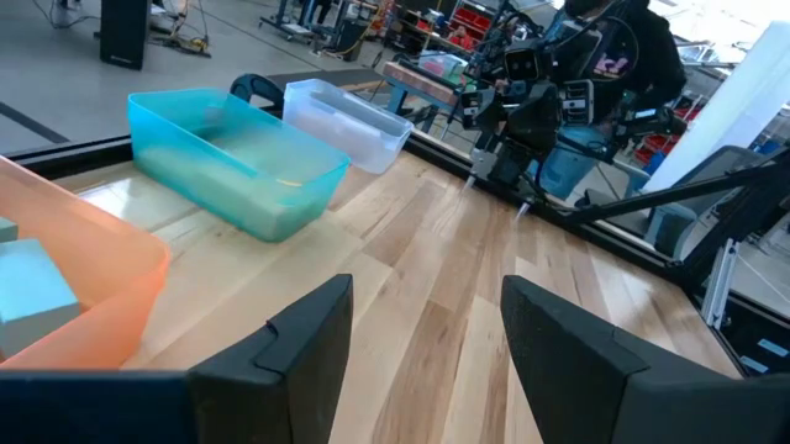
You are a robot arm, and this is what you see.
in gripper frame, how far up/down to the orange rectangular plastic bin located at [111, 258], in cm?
3.9 centimeters down

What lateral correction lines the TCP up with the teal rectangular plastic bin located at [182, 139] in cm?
19.6 centimeters left

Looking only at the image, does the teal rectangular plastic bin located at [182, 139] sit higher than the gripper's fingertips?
yes

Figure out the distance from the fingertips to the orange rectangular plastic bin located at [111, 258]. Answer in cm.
20.9 centimeters

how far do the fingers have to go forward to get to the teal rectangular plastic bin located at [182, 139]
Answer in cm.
24.8 centimeters

